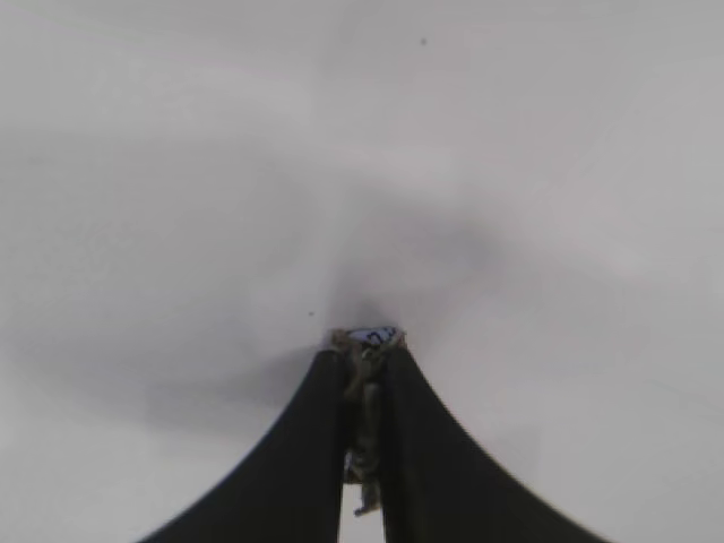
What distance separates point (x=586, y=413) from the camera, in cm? Approx. 13.7 centimeters
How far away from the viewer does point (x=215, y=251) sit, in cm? Approx. 11.1 centimeters
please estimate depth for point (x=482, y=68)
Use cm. Approx. 10.5 centimeters
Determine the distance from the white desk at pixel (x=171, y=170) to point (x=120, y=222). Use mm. Approx. 14 millimeters
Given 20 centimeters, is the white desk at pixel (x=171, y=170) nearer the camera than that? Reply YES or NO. YES
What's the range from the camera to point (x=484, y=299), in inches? Approx. 4.8 inches
